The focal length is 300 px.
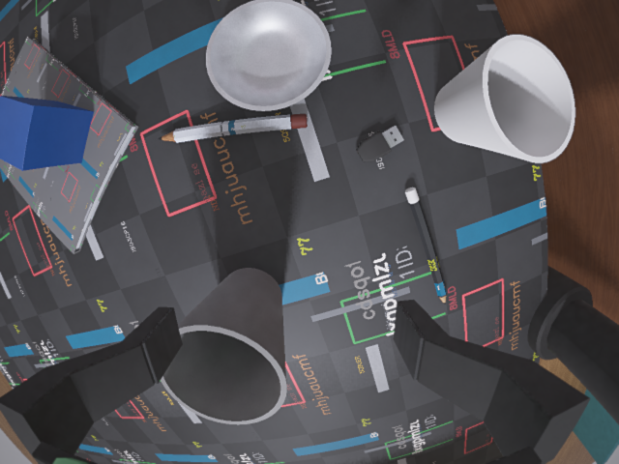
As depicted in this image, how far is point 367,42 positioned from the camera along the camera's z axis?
0.593ft

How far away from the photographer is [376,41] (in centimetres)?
18.0

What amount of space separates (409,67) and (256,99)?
4.37 inches

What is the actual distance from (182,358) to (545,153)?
237mm

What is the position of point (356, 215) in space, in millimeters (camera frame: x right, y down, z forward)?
(34, -12, 213)

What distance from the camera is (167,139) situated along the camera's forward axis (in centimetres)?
19.2

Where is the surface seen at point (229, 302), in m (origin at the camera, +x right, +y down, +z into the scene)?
(-0.043, 0.038, 0.156)

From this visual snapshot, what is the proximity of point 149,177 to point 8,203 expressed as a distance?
21.0 centimetres

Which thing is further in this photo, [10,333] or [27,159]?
[10,333]

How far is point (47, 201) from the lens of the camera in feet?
0.656

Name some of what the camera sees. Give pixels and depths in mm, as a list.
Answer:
- bowl [268,54]: 180 mm
- block [42,132]: 135 mm
- pencil [237,128]: 189 mm
- book [103,151]: 190 mm
- cup [227,362]: 186 mm
- plug [378,144]: 193 mm

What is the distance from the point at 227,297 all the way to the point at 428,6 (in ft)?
0.821

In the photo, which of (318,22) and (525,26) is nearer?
(318,22)

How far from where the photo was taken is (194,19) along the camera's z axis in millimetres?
175

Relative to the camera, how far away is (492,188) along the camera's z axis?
0.207 m

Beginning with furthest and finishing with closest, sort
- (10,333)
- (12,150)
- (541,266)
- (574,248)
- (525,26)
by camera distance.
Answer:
(574,248) > (525,26) > (10,333) > (541,266) > (12,150)

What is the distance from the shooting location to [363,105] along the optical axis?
193 millimetres

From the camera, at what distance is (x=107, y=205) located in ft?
0.695
